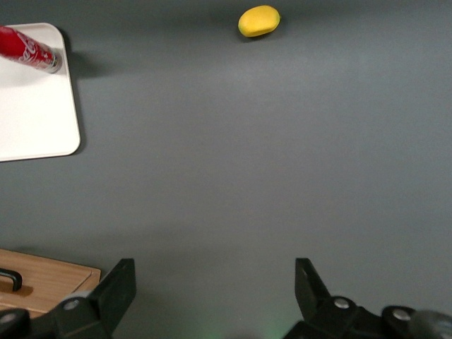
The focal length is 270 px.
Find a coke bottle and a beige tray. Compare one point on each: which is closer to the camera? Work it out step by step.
Coke bottle: at (28, 51), depth ≈ 46.6 cm
Beige tray: at (35, 120), depth ≈ 57.4 cm
Compare the depths: 46.6 < 57.4
Closer to the camera: coke bottle
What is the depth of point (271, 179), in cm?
61.6
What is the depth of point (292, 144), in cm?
60.7
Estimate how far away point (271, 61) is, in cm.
58.0
